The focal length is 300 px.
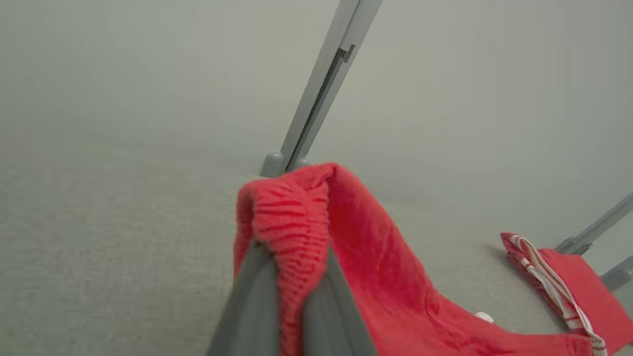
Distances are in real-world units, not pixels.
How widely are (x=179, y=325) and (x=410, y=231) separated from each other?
304 millimetres

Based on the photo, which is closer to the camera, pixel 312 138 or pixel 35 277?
pixel 35 277

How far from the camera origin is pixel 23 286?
6.75 inches

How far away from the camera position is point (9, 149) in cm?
25.4

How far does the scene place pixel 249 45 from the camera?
0.52 meters

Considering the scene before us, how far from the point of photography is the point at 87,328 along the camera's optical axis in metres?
0.17

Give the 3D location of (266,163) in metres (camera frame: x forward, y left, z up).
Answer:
(0.675, 0.114, 0.033)

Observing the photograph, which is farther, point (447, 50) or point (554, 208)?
point (554, 208)

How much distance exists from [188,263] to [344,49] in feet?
1.55

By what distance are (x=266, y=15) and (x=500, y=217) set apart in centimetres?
86.2

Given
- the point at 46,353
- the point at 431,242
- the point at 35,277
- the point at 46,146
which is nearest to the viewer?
the point at 46,353

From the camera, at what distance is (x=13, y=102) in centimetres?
50.1

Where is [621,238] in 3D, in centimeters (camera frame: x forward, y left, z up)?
(94.4, -94.6, -18.9)

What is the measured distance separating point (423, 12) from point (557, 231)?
892 millimetres

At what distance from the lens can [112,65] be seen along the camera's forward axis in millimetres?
496

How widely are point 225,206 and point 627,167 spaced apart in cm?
112.3

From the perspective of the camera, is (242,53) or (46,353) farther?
(242,53)

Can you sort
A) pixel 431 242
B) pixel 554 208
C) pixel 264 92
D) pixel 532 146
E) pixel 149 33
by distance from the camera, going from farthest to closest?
pixel 554 208 → pixel 532 146 → pixel 264 92 → pixel 149 33 → pixel 431 242

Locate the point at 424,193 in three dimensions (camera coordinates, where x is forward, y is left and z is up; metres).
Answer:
(0.824, -0.289, -0.042)

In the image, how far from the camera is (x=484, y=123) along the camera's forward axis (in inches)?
27.78

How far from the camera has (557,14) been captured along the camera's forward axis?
22.55 inches

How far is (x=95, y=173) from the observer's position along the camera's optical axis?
27.4 centimetres

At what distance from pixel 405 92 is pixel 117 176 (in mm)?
543
